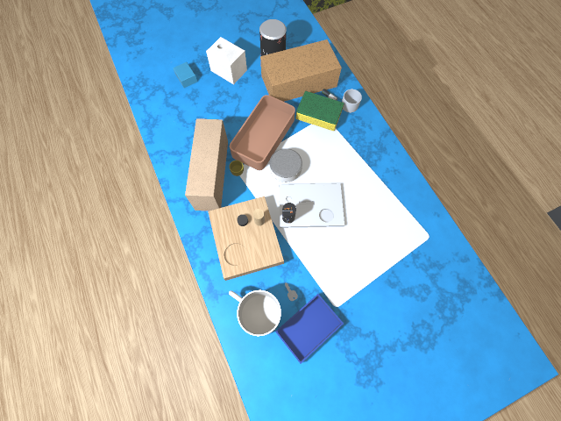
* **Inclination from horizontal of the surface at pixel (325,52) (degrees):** 0 deg
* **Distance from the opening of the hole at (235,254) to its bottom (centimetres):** 0.4 centimetres
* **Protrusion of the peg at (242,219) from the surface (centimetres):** 1.3 centimetres
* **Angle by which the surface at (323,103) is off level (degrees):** 0 deg
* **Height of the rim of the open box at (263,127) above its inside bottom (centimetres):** 3.8 centimetres
